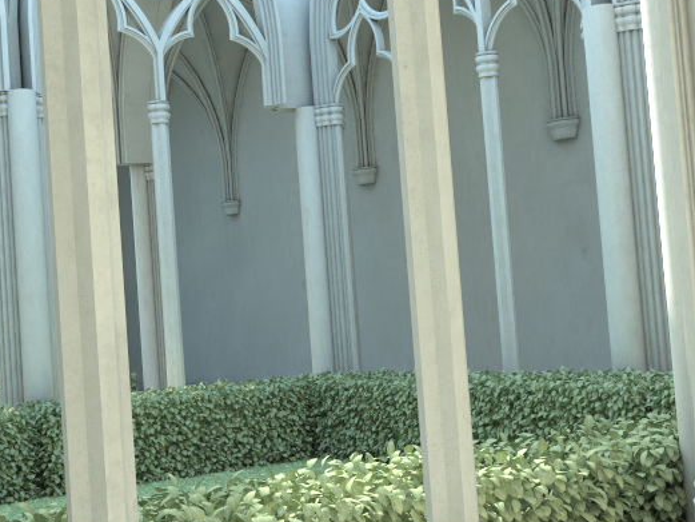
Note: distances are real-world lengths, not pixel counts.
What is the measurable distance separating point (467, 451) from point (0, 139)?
29.3 feet

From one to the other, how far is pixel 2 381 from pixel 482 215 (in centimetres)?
869

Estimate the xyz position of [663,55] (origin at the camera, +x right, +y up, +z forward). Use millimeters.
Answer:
(1289, 841, 4934)

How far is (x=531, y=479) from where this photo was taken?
15.7 feet

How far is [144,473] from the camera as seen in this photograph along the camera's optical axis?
11.5 metres

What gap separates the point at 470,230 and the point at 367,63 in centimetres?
376

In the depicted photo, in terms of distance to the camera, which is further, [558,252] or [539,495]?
[558,252]

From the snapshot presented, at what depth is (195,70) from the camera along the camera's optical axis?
2380 cm

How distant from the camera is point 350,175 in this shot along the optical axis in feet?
68.5

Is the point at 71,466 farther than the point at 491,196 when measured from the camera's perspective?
No

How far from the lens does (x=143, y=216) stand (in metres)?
17.7

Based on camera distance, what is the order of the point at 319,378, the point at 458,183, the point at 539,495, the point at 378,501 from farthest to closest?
the point at 458,183, the point at 319,378, the point at 539,495, the point at 378,501

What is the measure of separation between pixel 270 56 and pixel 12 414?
5358mm

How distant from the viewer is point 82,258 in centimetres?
329

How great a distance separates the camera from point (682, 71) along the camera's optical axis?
4903 mm

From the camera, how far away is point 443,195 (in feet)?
13.3

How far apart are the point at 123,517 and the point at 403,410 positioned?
8.25 meters

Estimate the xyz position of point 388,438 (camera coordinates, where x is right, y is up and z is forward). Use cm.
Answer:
(41, -176, 1182)

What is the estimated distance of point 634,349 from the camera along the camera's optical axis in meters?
10.2

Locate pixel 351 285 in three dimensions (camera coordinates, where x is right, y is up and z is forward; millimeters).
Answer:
(42, -282, 13935)

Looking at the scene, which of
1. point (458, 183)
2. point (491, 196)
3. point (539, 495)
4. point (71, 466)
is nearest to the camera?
point (71, 466)

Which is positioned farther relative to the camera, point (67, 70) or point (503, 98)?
point (503, 98)

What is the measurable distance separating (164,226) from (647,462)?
8.47 meters
